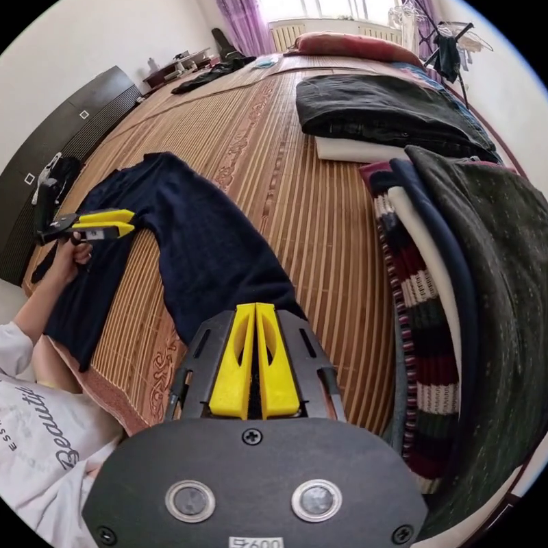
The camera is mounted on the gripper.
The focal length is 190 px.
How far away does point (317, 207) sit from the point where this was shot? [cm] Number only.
27.7
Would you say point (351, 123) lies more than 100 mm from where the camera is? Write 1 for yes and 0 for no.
1
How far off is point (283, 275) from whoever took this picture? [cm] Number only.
23.2
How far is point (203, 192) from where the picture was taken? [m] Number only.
0.329
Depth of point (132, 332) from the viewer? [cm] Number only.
29.5
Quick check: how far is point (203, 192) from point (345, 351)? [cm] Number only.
34.8
